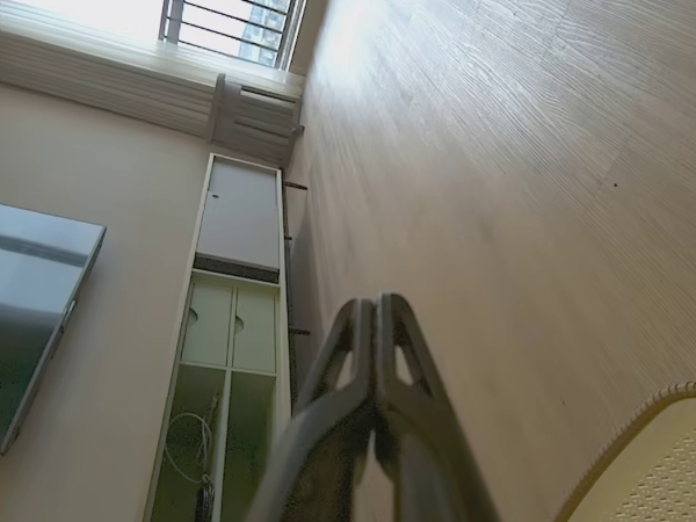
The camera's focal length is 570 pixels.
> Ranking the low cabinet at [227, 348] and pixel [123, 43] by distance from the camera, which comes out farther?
pixel [123, 43]
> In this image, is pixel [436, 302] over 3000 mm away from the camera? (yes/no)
no
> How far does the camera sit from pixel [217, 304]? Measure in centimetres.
193.7 cm
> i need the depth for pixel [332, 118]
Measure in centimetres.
261.1 cm
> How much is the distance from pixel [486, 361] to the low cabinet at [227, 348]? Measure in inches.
39.2 in
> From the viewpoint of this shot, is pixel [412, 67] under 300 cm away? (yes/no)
yes
